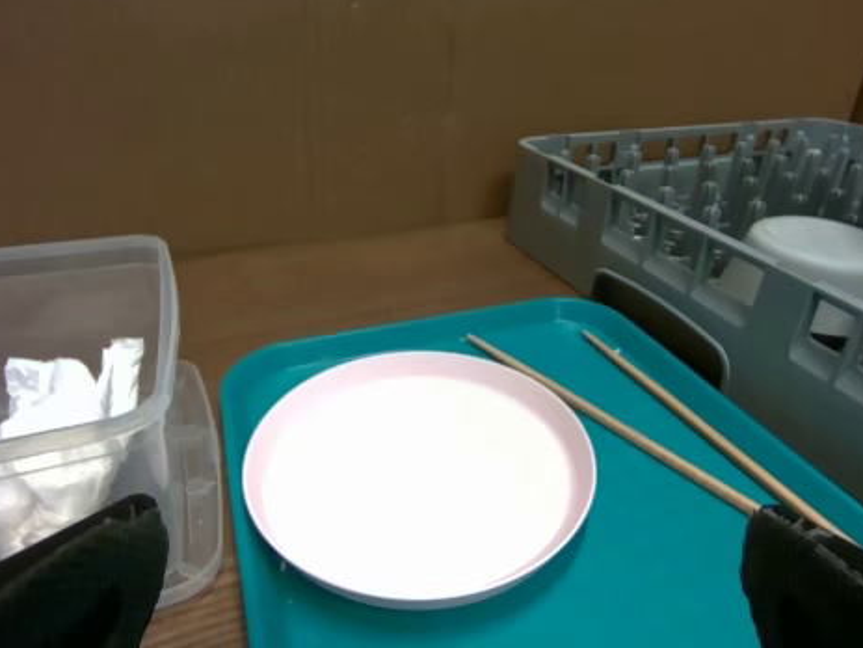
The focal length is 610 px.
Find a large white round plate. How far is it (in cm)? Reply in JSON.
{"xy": [421, 470], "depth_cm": 33.8}
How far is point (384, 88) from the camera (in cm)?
58.3
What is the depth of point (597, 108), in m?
0.70
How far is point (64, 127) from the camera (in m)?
0.49
